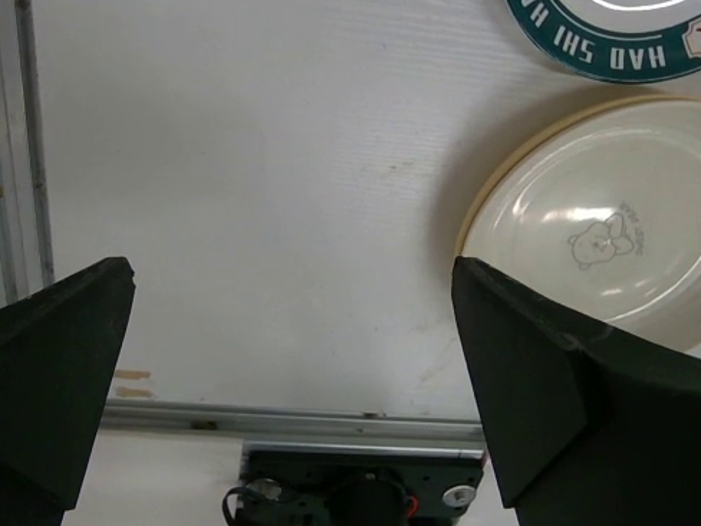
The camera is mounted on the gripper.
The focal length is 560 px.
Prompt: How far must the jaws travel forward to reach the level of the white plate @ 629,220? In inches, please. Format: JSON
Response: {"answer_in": 5.1}

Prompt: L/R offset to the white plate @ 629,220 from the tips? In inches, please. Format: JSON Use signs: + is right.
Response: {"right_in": 8.0}

